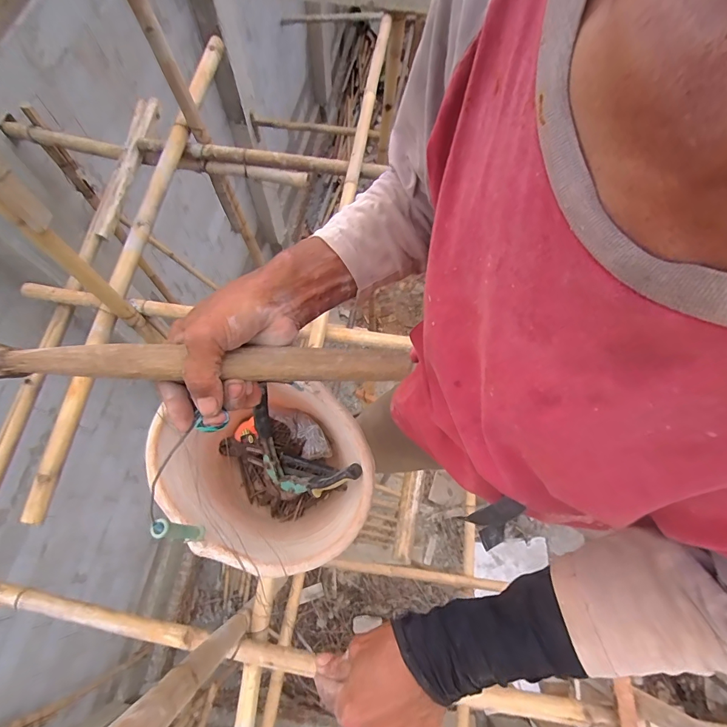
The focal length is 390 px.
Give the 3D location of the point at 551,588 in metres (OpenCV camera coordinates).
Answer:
(0.148, 0.179, 0.303)

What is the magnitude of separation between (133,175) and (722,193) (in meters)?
1.810

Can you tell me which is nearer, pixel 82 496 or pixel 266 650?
pixel 266 650

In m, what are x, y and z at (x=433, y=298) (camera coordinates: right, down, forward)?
(0.056, -0.051, 0.322)

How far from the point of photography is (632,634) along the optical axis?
26.8 cm

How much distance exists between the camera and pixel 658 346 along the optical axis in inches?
6.47

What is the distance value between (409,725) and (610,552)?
0.211 metres

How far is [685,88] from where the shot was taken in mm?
133

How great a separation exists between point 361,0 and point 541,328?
93.1 cm

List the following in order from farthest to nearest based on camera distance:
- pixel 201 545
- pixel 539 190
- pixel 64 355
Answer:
pixel 201 545
pixel 64 355
pixel 539 190

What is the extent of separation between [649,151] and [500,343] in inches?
4.94

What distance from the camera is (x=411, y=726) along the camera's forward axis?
0.956 ft

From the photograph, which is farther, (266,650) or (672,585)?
(266,650)

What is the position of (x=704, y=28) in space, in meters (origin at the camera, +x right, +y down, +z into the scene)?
(0.106, -0.104, 0.132)

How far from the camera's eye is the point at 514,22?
0.188 meters

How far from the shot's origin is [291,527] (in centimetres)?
58.7

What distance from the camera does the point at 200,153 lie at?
1.602 meters

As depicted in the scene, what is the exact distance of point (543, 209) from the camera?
0.622 ft

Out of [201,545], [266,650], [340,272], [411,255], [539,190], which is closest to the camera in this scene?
[539,190]

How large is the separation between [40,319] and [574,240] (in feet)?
7.142

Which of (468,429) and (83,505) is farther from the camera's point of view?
(83,505)

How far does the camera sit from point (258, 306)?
0.301 meters

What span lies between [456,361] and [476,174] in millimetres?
151
